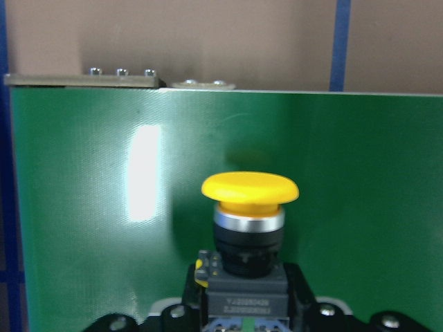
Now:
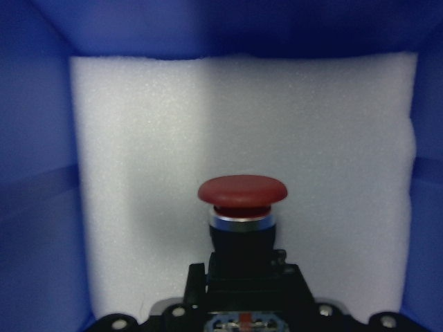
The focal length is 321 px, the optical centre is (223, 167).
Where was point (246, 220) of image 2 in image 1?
moved
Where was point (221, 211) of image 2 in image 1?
moved
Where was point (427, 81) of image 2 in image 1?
out of view
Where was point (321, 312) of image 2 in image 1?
on the gripper
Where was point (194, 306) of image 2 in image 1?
on the gripper
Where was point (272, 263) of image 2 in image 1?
moved
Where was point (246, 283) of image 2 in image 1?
on the gripper
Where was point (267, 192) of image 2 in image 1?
moved
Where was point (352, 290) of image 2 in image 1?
out of view
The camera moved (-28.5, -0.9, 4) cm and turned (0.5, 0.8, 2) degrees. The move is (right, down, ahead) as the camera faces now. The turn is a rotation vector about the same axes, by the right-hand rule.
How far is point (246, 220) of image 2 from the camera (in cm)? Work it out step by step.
Same point in image 1: it moved, so can't triangulate
Estimated depth ≈ 14.0 cm
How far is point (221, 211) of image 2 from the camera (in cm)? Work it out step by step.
Same point in image 1: it moved, so can't triangulate
Estimated depth ≈ 14.8 cm
